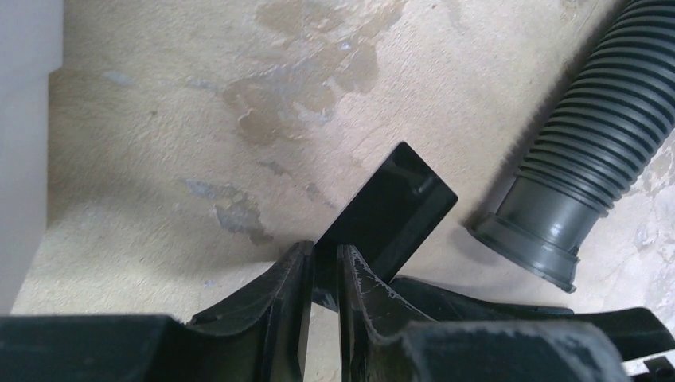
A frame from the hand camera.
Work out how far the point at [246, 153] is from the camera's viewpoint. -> Approx. 12.3 centimetres
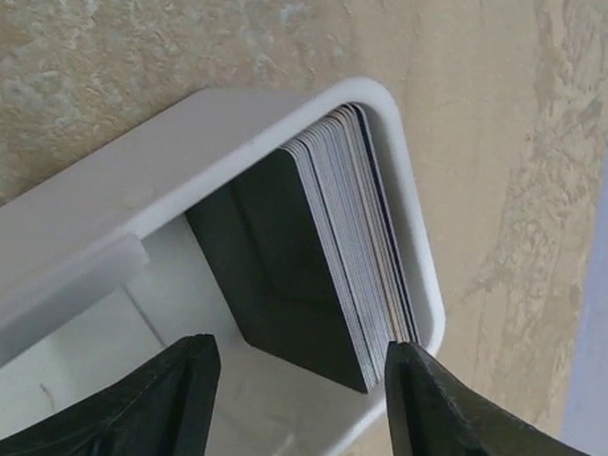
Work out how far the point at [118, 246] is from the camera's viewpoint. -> Approx. 9.7 centimetres
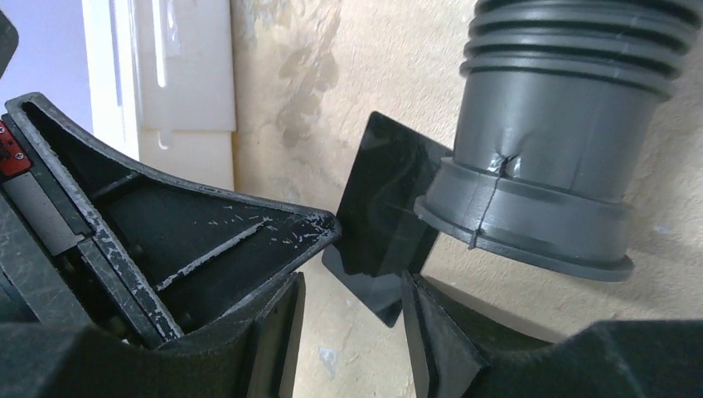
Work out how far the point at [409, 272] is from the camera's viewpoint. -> Approx. 14.9 centimetres
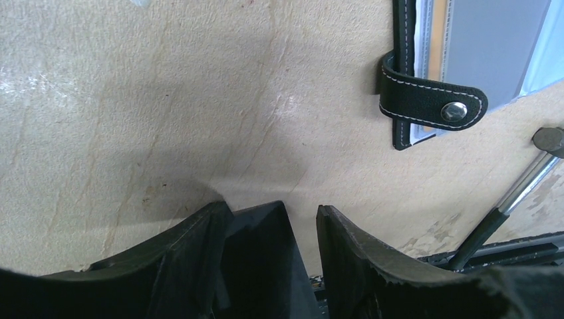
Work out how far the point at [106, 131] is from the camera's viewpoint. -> Approx. 10.9 centimetres
